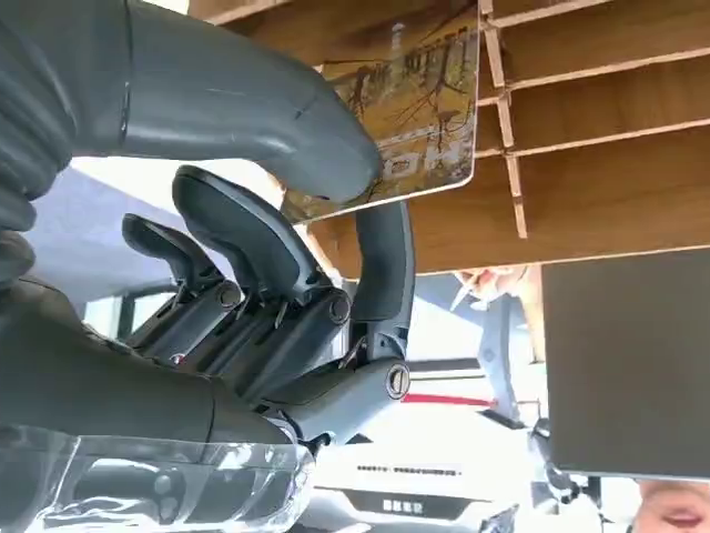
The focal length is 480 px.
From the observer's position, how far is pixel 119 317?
12.149 ft

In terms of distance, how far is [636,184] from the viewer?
221mm

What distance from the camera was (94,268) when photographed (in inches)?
120.91

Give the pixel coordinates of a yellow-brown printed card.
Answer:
(416, 110)

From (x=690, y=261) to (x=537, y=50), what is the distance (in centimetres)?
20.6

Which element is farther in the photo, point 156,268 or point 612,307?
point 156,268

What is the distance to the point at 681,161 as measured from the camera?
219mm

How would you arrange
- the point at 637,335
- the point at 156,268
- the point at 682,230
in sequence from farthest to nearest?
1. the point at 156,268
2. the point at 637,335
3. the point at 682,230

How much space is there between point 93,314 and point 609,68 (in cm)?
433.2

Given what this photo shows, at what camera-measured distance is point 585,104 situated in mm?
187

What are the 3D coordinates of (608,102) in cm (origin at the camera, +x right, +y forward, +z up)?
(9.9, 18.4, 6.4)

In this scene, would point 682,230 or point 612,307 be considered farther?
point 612,307

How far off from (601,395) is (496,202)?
13.2 centimetres

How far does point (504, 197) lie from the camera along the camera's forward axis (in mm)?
243

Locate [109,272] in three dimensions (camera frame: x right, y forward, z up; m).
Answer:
(-1.612, 3.173, -0.040)

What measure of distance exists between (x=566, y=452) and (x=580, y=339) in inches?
2.82

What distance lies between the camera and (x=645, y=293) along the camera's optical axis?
298mm

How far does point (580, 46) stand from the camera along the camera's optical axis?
0.166m
